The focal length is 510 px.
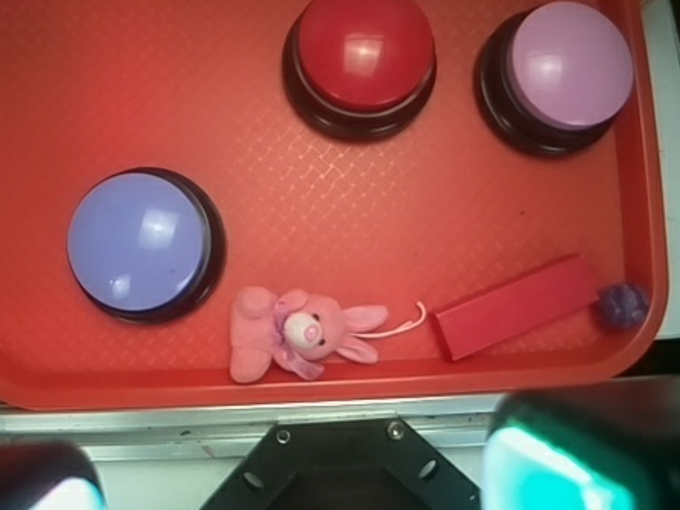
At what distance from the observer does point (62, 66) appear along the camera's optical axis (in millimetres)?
278

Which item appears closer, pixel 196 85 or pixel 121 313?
pixel 121 313

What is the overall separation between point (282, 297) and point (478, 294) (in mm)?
108

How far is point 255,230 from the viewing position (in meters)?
0.278

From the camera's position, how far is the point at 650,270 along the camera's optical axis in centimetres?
28.3

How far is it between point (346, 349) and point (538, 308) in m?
0.106

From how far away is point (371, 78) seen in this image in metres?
0.263

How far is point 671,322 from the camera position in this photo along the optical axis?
0.967 feet

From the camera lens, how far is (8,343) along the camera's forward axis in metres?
0.258

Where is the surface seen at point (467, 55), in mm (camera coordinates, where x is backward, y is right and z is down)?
(-301, 74, -115)

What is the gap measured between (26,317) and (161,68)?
0.522 ft

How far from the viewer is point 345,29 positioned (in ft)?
0.861

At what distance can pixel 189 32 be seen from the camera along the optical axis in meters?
0.288

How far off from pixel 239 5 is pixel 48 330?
213 mm

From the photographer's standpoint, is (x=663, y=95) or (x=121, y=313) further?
(x=663, y=95)

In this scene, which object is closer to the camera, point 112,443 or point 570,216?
point 112,443

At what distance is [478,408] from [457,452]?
0.027 metres

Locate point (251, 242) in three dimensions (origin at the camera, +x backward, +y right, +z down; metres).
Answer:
(-0.277, -0.048, -0.007)

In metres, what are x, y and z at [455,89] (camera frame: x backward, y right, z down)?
(-0.298, 0.066, -0.095)

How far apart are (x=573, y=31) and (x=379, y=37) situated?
103mm

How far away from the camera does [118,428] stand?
0.842ft
